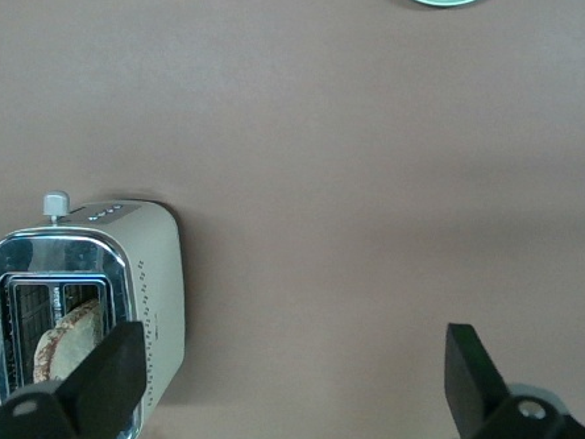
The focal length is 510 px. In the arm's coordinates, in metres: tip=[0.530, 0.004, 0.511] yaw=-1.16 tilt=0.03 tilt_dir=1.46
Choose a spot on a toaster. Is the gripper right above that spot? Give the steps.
Toaster: at (104, 257)
Where the gripper would land: (330, 180)
Gap right in the picture ≈ -0.225 m
Gap up in the picture ≈ -0.056 m
Picture right, in the arm's axes = (cos(yaw), sin(yaw)) = (cos(-1.16), sin(-1.16)) = (0.399, -0.917)
Picture up, in the arm's axes = (-sin(yaw), cos(yaw)) = (0.917, 0.399)
Move = gap right · picture right + gap up · picture up = -0.225 · (0.399, -0.917) + (-0.056) · (0.917, 0.399) = (-0.141, 0.184) m
Target = tip + move = (0.530, 0.004) + (-0.141, 0.184) = (0.389, 0.188) m
Distance to move = √((-0.141)² + 0.184²) = 0.232 m
Lined up (within 0.02 m)? 0.232 ≥ 0.02, so no
